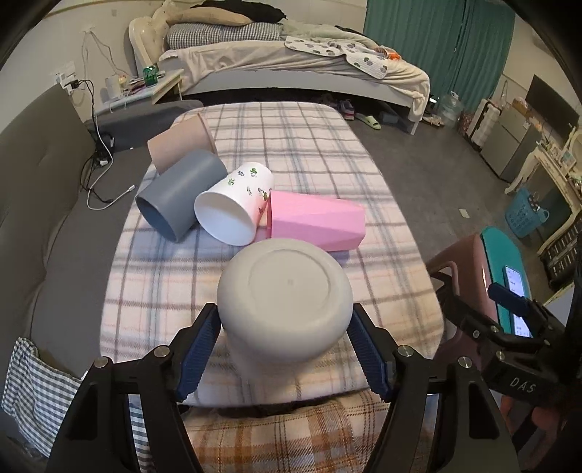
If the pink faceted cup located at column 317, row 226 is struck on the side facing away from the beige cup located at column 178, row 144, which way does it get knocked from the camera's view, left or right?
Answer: Left
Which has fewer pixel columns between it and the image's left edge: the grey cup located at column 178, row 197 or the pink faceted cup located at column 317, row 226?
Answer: The grey cup
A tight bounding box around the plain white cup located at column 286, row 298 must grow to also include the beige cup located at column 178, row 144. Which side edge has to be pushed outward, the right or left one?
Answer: Left
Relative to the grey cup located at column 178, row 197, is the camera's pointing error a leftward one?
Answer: No
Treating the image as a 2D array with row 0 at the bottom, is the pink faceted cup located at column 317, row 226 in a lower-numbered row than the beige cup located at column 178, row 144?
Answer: Yes
